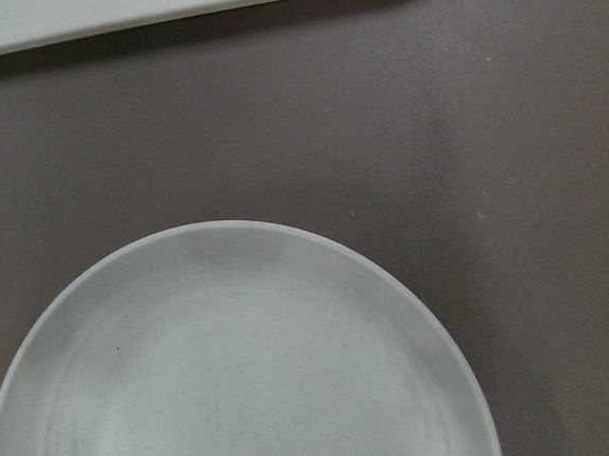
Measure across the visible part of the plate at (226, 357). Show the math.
Actual span: about 17.0 cm
Edges: (14, 360), (465, 360)
Apparent span = 465 - 14 = 451 px
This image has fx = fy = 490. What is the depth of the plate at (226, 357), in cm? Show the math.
Distance from the camera = focal length * actual span / apparent span = 490 * 17.0 / 451 = 18.5 cm
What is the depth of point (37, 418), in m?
0.198
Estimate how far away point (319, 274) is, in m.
0.190
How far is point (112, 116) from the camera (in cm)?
23.3
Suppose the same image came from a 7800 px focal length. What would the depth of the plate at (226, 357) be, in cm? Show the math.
Distance from the camera = focal length * actual span / apparent span = 7800 * 17.0 / 451 = 294.0 cm
